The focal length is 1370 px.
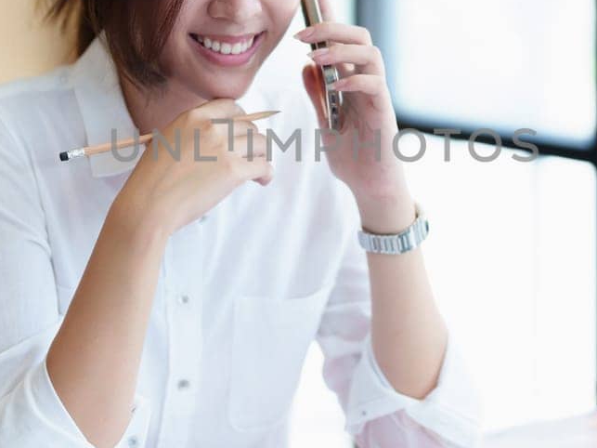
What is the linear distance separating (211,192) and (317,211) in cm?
34

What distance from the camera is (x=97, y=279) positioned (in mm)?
1358

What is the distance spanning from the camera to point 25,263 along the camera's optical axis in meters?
1.48

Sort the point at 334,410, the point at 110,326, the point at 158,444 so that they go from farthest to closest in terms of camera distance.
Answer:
the point at 334,410 > the point at 158,444 > the point at 110,326

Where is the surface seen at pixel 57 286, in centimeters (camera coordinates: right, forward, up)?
(-28, 158, -7)

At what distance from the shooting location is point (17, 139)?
1551mm

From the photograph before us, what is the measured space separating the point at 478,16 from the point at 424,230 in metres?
1.51

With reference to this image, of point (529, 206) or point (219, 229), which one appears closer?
point (219, 229)

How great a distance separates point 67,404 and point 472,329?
1.93 m

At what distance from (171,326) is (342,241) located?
0.25 meters

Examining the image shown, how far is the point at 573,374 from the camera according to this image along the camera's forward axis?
2914 millimetres

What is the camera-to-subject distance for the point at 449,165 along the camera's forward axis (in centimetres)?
321

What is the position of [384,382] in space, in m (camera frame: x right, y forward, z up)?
(0.10, 1.57, -0.18)

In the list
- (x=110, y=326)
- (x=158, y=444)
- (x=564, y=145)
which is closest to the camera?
(x=110, y=326)

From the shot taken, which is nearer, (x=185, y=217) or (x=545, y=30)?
(x=185, y=217)

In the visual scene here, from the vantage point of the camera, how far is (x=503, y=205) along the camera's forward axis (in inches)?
120

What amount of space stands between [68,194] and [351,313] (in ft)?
1.27

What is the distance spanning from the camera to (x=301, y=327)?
1.69 m

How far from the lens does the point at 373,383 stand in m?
1.58

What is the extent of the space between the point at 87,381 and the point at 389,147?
455mm

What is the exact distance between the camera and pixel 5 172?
5.00 ft

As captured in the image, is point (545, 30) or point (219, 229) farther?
point (545, 30)

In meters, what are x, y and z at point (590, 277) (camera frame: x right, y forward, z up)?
(0.60, 2.83, -0.11)
